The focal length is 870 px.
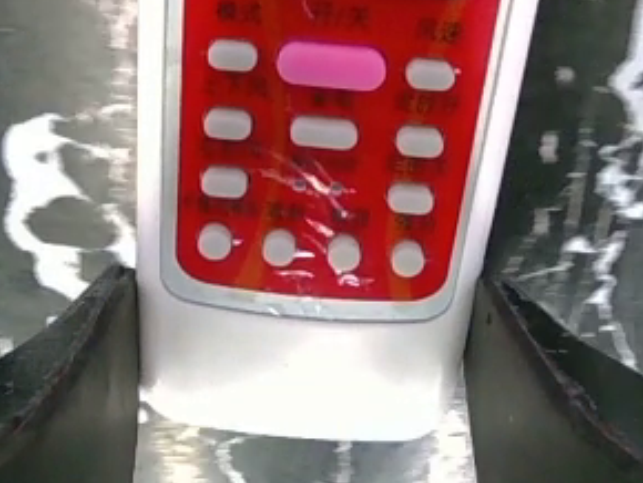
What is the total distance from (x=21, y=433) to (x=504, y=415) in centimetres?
6.2

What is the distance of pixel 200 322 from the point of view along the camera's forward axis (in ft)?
0.445

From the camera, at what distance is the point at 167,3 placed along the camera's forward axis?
112 millimetres

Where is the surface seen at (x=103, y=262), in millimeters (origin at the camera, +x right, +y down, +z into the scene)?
(-40, 4, 161)

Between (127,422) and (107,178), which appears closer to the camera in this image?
(127,422)

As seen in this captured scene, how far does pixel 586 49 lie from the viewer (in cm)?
13.1

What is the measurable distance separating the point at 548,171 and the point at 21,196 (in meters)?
0.092

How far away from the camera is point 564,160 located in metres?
0.141

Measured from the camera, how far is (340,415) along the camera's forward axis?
0.476ft

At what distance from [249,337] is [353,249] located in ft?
0.075

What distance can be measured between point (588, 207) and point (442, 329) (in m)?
0.033

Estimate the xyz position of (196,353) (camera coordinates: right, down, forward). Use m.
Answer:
(-0.020, 0.017, 0.139)

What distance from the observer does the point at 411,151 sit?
0.394 ft

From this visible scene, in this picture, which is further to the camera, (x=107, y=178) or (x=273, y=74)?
(x=107, y=178)

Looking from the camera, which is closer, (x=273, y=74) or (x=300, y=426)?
(x=273, y=74)

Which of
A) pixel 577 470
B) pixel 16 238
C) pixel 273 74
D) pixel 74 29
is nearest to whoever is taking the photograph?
pixel 577 470

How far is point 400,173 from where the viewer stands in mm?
122

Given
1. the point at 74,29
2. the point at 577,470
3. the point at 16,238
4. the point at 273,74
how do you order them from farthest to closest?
1. the point at 16,238
2. the point at 74,29
3. the point at 273,74
4. the point at 577,470

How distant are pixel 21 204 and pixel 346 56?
74mm

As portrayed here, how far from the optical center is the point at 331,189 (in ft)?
0.404

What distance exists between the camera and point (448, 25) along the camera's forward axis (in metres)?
0.112

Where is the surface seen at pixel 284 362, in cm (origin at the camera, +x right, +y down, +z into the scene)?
(-0.6, 1.9, 13.9)
